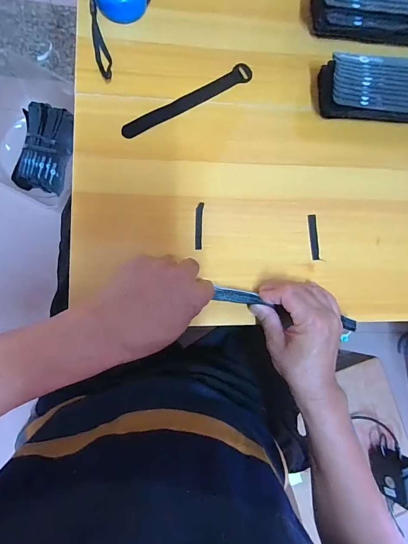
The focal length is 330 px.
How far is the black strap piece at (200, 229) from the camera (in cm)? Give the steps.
Opposite edges: (199, 202), (197, 250)
Real size ≈ 6.1 cm
Size in the image = √((199 - 197)² + (250 - 202)²) = 48 px
Depth = focal length · real size / size in the image = 330 · 6.1 / 48 = 41.9 cm
